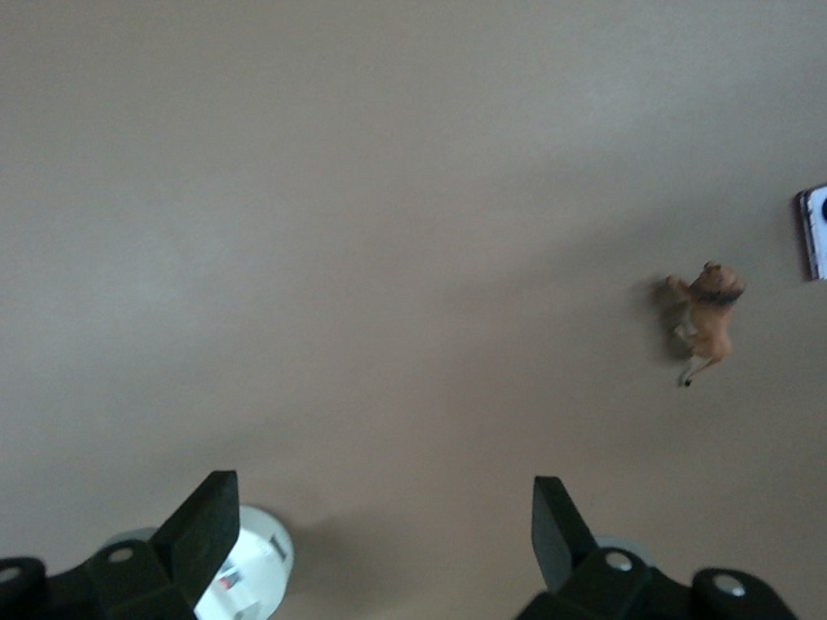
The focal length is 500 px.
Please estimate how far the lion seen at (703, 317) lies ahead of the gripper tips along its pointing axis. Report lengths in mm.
Approximately 282 mm

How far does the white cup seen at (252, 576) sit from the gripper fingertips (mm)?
Approximately 401 mm

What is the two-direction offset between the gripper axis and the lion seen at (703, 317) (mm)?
Right: 264 mm / up: 36 mm

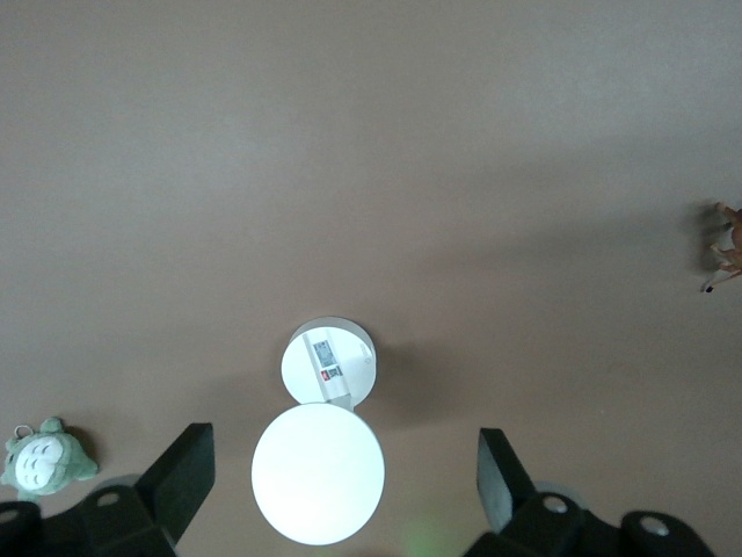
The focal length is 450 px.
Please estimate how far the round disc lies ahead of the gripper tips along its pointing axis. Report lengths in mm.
Approximately 215 mm

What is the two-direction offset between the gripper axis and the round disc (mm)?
Left: 39 mm / down: 120 mm

